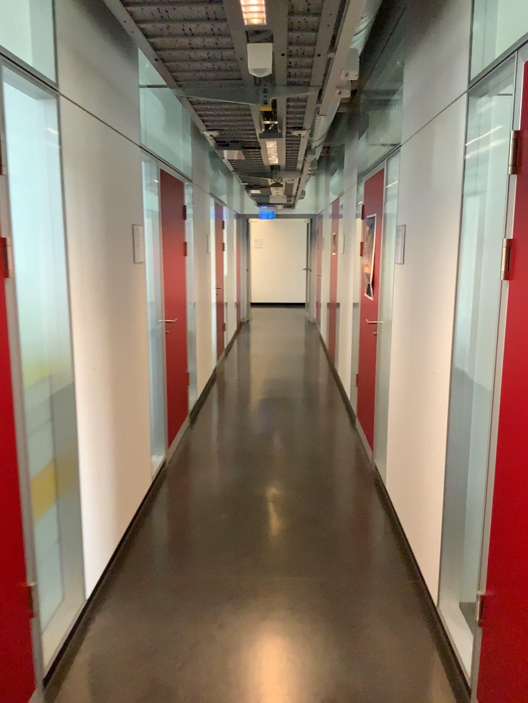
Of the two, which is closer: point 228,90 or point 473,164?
point 473,164

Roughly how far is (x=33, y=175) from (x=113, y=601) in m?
1.86

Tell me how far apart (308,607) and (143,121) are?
2733 mm

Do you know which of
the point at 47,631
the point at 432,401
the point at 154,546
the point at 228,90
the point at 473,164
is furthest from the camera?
the point at 154,546

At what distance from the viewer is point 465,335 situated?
2.34 metres

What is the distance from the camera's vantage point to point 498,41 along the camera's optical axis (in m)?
2.13

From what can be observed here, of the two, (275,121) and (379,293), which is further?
(379,293)

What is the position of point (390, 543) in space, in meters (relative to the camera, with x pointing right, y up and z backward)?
(0.69, -1.08, -3.15)

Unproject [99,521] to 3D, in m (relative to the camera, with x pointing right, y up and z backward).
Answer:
(-0.75, -0.82, -2.69)

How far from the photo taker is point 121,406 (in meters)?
3.15

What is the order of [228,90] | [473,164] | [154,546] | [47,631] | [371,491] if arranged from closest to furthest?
1. [47,631]
2. [473,164]
3. [228,90]
4. [154,546]
5. [371,491]

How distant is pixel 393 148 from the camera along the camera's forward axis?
11.5ft

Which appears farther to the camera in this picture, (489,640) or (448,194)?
(448,194)

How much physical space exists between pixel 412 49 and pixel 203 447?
123 inches

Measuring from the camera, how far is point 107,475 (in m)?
2.78

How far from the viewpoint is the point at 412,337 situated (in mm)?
2902

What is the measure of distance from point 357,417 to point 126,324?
2.43m

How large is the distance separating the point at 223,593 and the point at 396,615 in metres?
0.78

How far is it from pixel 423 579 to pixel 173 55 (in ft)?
8.03

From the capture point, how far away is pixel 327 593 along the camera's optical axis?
2721 mm

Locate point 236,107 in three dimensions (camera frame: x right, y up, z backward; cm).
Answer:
(-14, 122, -301)

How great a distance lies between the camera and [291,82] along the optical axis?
2480 millimetres

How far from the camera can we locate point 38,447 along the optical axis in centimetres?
212
